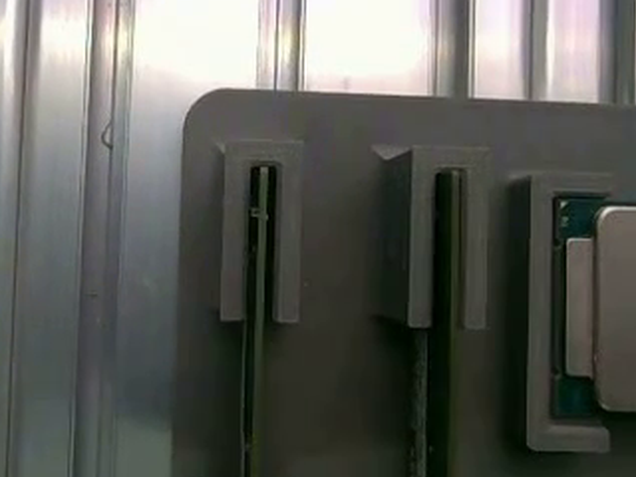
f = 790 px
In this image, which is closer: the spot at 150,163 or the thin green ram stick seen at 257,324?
the thin green ram stick seen at 257,324
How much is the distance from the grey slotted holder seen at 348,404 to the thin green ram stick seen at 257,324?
3.7 cm
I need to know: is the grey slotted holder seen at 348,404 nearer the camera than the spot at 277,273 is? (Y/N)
N
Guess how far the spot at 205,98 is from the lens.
17.4 cm
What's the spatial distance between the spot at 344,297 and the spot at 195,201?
3.9 cm
